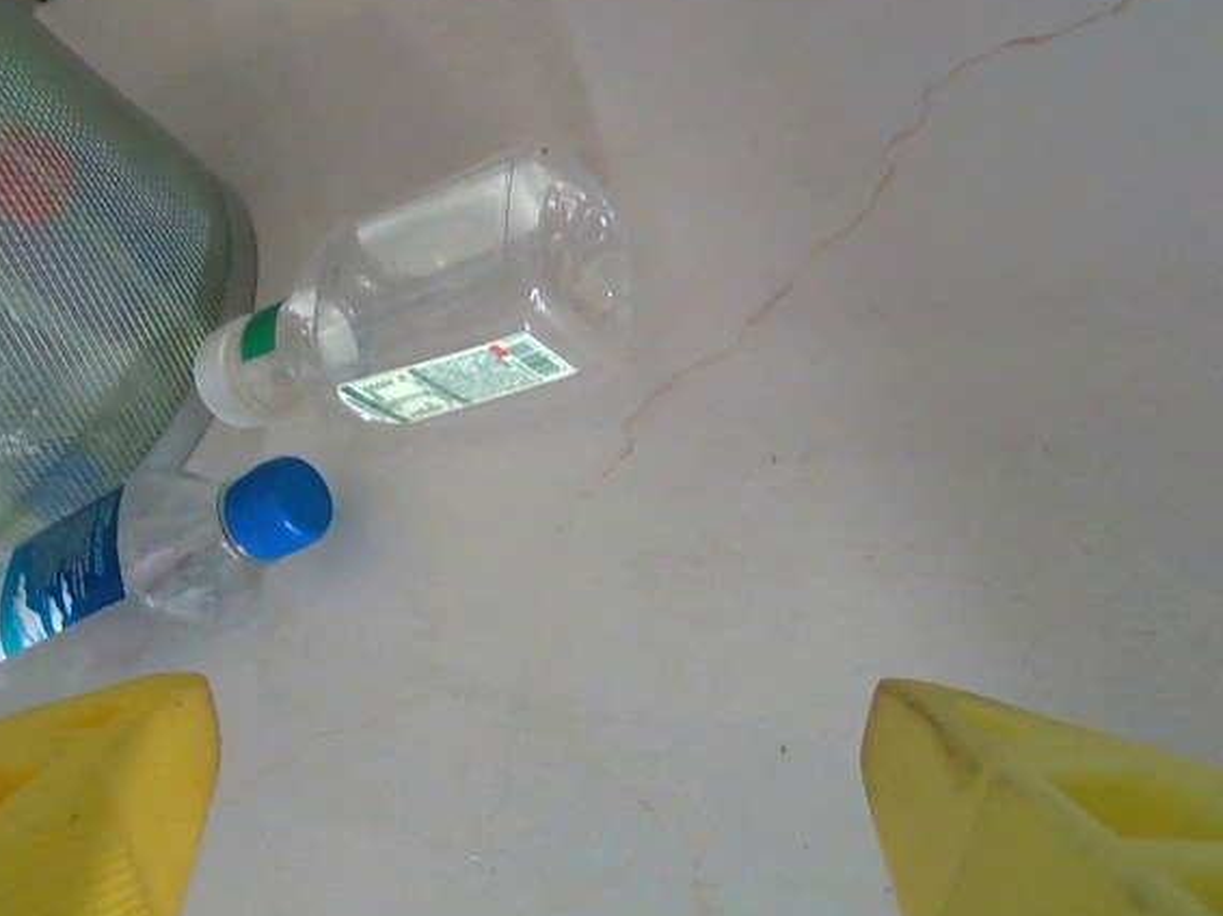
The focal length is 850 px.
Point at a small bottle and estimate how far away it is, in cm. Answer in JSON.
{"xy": [482, 292], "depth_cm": 22.6}
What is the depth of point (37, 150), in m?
0.28
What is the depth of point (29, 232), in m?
0.27
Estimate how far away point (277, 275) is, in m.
0.37
